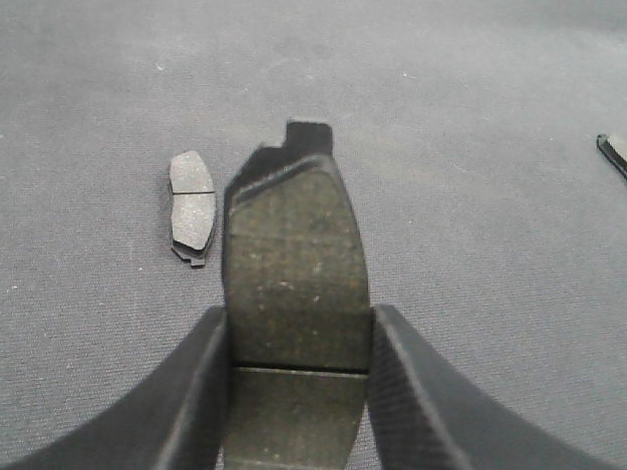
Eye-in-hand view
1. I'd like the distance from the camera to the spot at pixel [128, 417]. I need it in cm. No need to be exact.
8
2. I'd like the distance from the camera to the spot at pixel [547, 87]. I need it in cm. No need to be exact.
63
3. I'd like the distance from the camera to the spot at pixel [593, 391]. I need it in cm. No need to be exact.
38
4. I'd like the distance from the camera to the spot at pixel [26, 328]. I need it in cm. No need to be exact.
31
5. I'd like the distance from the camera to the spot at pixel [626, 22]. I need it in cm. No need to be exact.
82
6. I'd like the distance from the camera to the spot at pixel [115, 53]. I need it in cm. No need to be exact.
49
